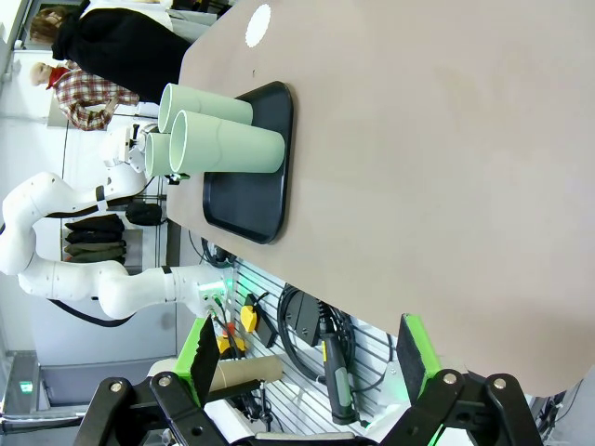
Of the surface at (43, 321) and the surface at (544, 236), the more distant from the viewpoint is the surface at (43, 321).
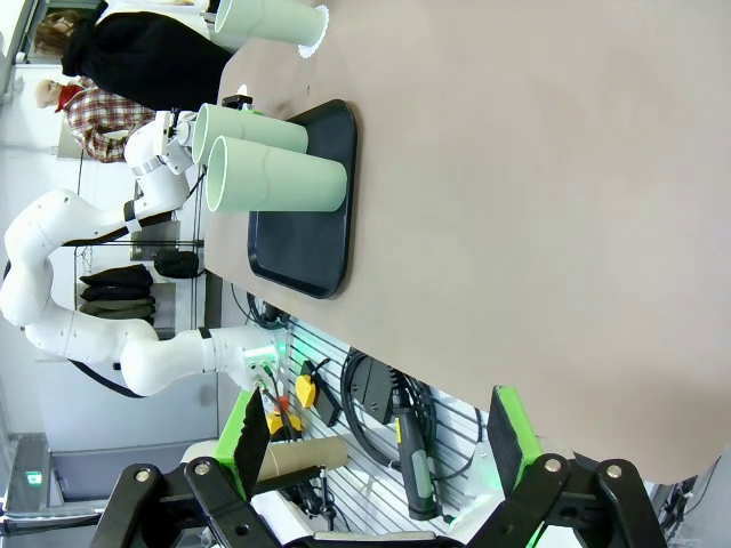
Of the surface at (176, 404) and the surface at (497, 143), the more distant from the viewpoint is the surface at (176, 404).
